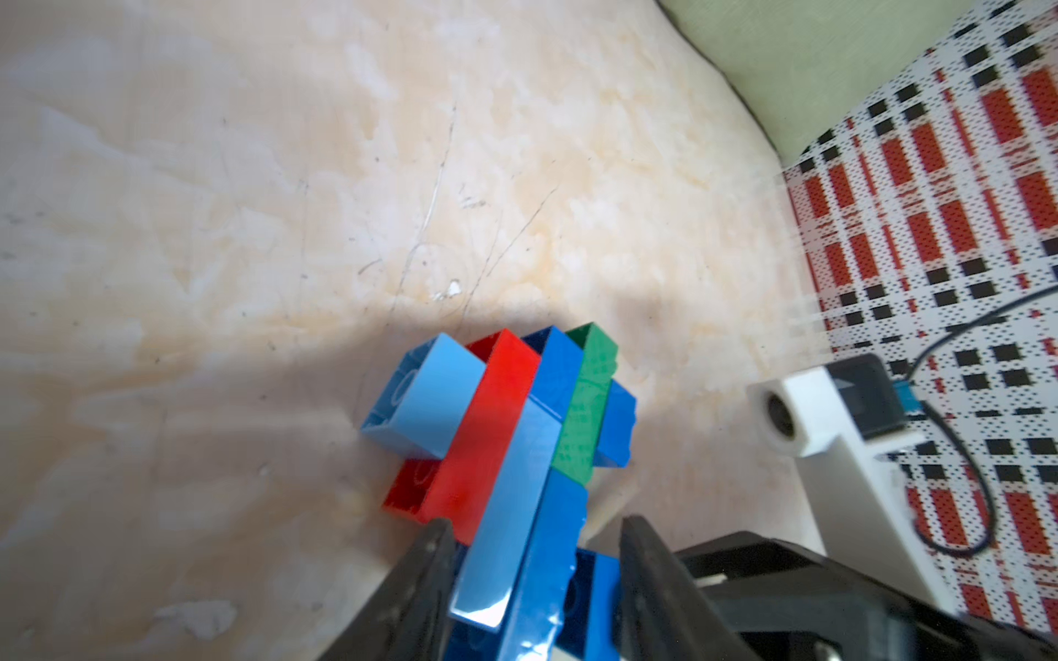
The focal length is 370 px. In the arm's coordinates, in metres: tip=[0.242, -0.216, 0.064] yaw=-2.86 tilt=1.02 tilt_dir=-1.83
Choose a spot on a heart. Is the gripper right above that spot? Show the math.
Heart: at (516, 434)
Where the gripper would land: (485, 528)
Error right in the image ≈ 0.010 m
Error up in the image ≈ 0.026 m
Image right, in the arm's axes = (cos(yaw), sin(yaw)) = (cos(-2.86), sin(-2.86)) = (-0.961, -0.278)
Image up, in the arm's axes = (-sin(yaw), cos(yaw)) = (0.278, -0.961)
Move = error right × image right + error up × image up = 0.010 × (-0.961, -0.278) + 0.026 × (0.278, -0.961) = (-0.002, -0.028) m
Target = tip + move = (0.242, -0.216) + (-0.002, -0.028) = (0.240, -0.244) m
Length of the move = √((-0.002)² + (-0.028)²) = 0.028 m
Lined up (within 0.02 m)? 0.028 ≥ 0.02, so no
